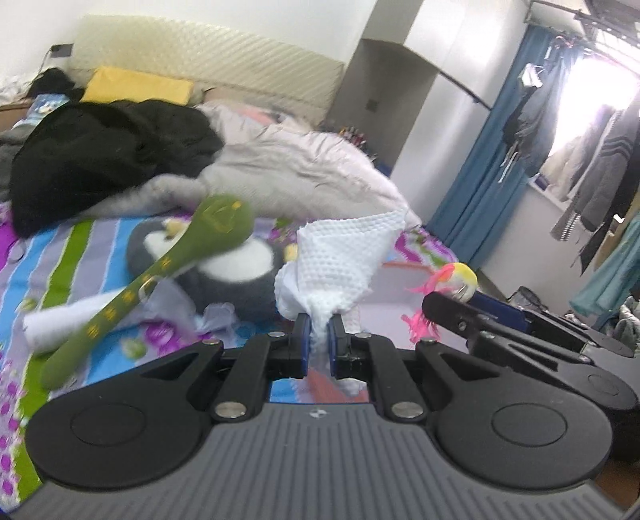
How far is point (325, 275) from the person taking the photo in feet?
0.55

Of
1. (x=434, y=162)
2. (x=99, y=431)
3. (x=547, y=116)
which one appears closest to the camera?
(x=99, y=431)

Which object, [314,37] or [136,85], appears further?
[314,37]

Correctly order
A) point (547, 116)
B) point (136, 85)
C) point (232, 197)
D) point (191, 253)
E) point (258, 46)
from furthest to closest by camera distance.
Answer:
1. point (258, 46)
2. point (136, 85)
3. point (547, 116)
4. point (232, 197)
5. point (191, 253)

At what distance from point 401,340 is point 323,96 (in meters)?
1.86

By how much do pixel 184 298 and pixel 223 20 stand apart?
1826 mm

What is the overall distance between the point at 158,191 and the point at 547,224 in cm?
245.5

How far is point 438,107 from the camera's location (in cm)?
182.8

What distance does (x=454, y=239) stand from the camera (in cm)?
242.1

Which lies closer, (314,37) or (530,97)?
(530,97)

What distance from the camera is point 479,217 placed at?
2.21 metres

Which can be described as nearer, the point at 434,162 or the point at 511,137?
the point at 511,137

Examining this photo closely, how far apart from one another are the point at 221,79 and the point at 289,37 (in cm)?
53.8

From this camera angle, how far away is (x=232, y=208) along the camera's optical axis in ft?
1.57

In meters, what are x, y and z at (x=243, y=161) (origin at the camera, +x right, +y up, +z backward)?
(-0.237, 0.282, -0.884)

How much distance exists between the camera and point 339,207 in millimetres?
873

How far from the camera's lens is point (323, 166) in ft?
3.66

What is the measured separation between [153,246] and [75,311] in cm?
16.8

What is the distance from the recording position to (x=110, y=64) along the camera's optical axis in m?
1.18

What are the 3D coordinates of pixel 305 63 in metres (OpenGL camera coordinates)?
(-0.097, 1.265, -1.725)

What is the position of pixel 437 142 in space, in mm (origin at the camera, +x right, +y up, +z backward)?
(897, 826, -2042)

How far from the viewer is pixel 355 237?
176 millimetres

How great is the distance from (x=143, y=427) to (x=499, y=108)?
8.934ft
